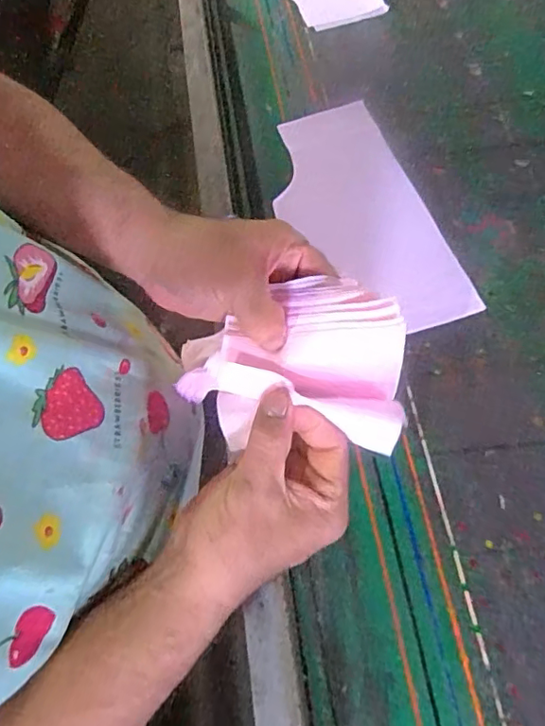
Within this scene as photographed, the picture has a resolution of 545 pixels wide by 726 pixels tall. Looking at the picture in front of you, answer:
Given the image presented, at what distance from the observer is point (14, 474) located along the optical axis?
11.67 inches

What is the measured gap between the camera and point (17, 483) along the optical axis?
0.297 metres

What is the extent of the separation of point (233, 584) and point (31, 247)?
228mm

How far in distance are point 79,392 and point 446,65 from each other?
0.689 m

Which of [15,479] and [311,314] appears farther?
[311,314]

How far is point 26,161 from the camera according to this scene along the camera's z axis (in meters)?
0.354

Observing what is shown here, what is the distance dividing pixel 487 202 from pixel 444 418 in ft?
0.892

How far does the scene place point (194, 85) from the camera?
729 millimetres

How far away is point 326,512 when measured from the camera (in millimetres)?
340

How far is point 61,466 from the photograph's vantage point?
12.64 inches

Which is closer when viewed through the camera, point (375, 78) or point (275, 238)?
point (275, 238)

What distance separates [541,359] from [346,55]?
49.6 centimetres

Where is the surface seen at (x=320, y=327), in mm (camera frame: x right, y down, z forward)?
(30, -25, 346)

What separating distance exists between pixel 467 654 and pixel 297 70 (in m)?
0.697

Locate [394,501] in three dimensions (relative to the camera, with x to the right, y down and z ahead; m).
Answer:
(0.106, 0.118, 0.518)

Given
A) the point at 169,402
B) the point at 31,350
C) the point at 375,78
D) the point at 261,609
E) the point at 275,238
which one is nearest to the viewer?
the point at 31,350

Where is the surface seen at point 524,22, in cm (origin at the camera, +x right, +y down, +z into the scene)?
(37.2, -50.2, 74.3)

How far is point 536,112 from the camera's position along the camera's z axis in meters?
0.682

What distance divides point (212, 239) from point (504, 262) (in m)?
0.394

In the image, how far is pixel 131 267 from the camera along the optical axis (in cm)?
36.0

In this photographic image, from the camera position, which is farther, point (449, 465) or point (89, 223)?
point (449, 465)

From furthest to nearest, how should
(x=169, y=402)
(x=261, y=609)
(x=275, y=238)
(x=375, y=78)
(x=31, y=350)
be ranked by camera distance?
(x=375, y=78)
(x=261, y=609)
(x=169, y=402)
(x=275, y=238)
(x=31, y=350)

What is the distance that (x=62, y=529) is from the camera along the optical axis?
0.318 meters
